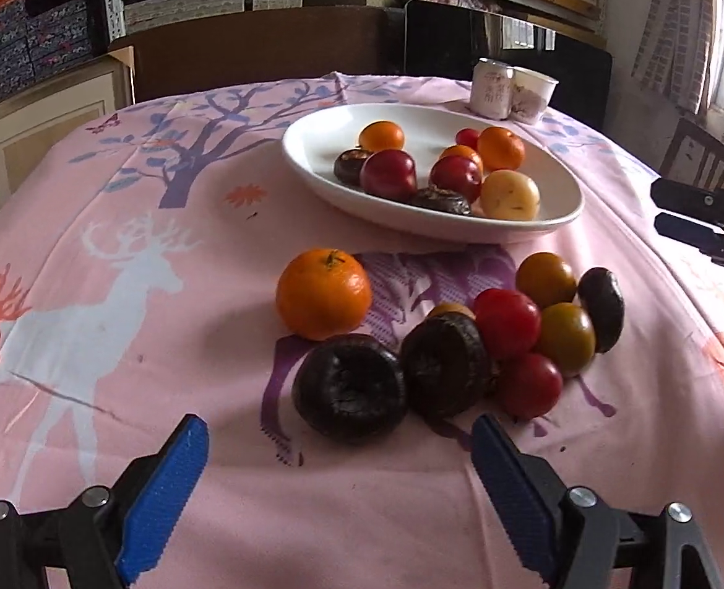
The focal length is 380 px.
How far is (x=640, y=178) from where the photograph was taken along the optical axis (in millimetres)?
406

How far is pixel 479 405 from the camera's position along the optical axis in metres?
0.163

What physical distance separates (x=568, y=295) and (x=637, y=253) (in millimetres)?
160

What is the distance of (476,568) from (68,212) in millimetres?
384

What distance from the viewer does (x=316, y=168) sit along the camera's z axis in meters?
0.303

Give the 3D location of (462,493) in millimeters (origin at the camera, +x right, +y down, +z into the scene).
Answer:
(41, 78, 132)

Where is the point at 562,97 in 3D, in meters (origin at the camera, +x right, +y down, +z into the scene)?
(0.809, -0.798, 1.230)

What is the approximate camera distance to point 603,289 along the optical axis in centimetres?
17.0

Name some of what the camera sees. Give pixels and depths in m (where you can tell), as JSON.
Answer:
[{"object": "dark fruit", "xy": [440, 200], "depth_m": 0.227}, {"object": "white plate", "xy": [560, 216]}, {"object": "mandarin", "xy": [323, 293], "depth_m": 0.167}, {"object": "pale yellow fruit", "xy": [509, 195], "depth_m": 0.236}, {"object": "wooden chair", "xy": [703, 153]}]

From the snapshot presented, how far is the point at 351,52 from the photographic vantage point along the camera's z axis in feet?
3.503

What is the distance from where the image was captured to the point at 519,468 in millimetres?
81

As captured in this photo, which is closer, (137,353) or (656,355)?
(137,353)

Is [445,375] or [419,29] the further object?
[419,29]

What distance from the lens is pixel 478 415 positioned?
0.160m

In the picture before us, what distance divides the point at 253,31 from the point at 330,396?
1225mm

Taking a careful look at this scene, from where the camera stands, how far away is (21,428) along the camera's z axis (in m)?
0.122

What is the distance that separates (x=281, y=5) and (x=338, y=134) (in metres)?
1.019

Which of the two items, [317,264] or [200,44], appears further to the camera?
[200,44]
